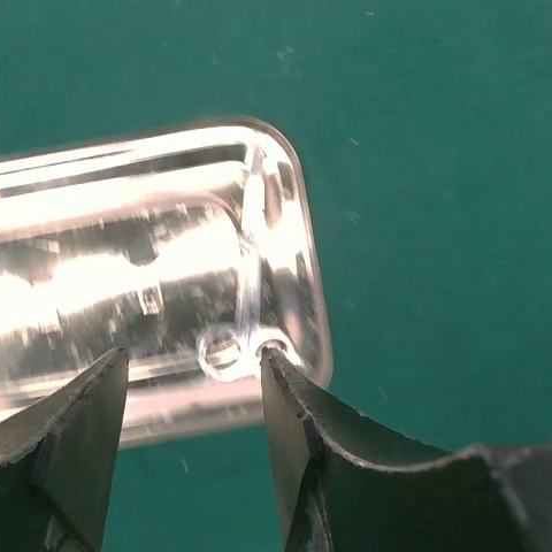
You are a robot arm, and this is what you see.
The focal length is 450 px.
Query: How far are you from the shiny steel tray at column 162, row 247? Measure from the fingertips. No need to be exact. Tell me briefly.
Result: Around 109 mm, I'd say.
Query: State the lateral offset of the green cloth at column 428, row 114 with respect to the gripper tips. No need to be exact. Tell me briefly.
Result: Roughly 122 mm to the right.
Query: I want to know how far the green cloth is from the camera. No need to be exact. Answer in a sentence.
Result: Its depth is about 242 mm.
